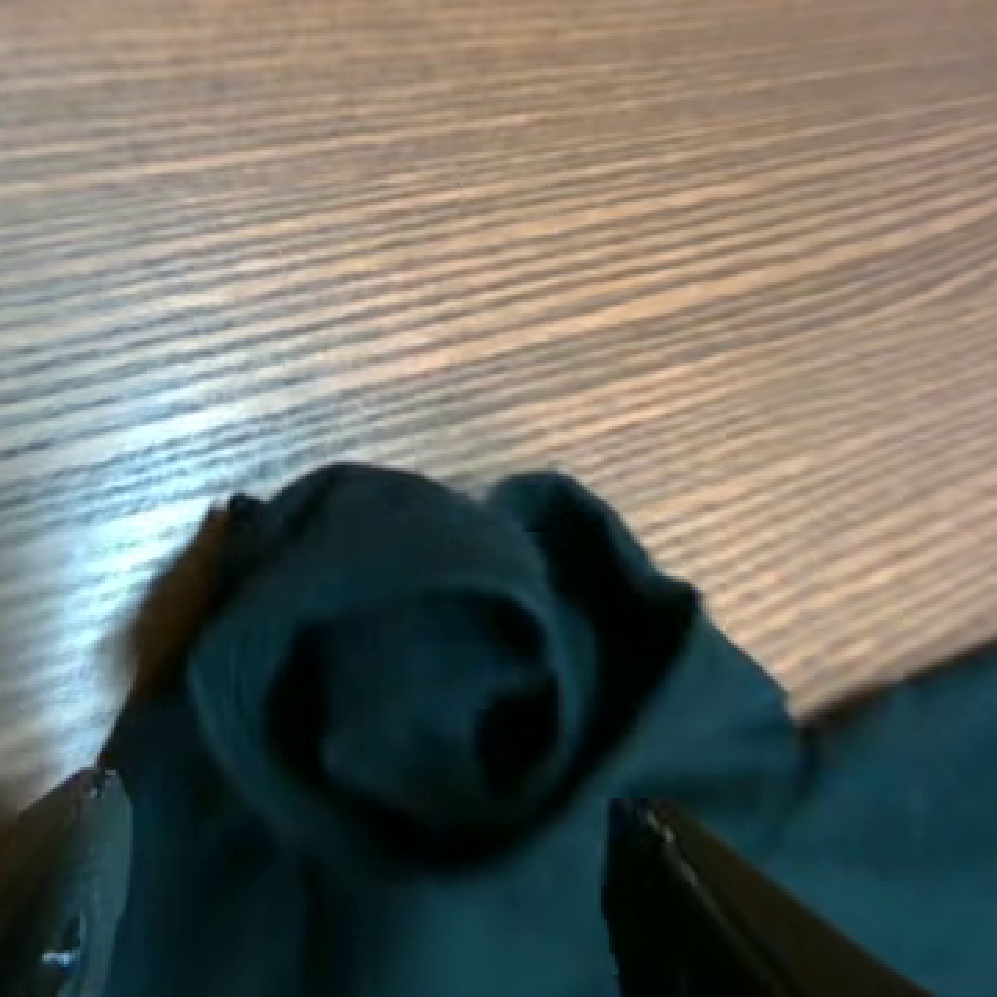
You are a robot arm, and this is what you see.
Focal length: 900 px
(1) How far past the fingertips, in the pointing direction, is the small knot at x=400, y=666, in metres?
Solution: Still 0.050m.
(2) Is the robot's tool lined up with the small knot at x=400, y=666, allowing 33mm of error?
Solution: Yes.
